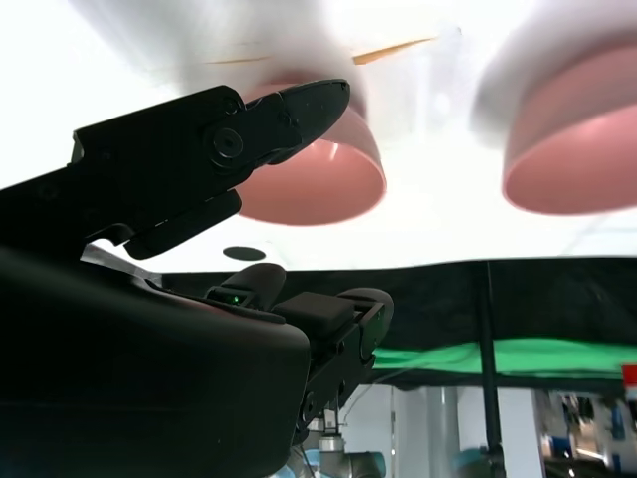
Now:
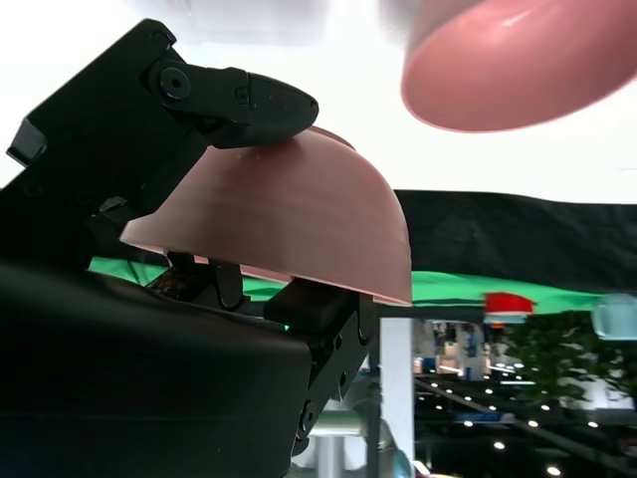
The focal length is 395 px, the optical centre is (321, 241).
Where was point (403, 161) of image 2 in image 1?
[508, 232]
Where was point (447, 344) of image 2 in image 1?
[582, 421]
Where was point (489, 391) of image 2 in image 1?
out of view
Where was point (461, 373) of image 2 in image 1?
[606, 461]
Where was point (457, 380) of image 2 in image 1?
[602, 470]
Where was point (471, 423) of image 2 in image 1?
out of view
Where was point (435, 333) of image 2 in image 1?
[564, 407]
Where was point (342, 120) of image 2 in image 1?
[445, 203]
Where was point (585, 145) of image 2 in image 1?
out of view
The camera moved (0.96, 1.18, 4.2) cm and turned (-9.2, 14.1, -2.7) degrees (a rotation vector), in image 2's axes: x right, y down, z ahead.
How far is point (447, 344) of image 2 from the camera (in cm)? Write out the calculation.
Match in image 1: (582, 421)
Lens distortion: small
With the camera's turn undone = (582, 421) rotated by (9.2, -14.1, 2.7) degrees = (444, 342)
Parallax in x = 444 - 447 = -3 px, too small to triangulate
Depth by eye ~ 485.7 cm
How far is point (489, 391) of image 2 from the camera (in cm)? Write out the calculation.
Match in image 1: out of view, so can't triangulate
Depth by eye ~ 455.4 cm
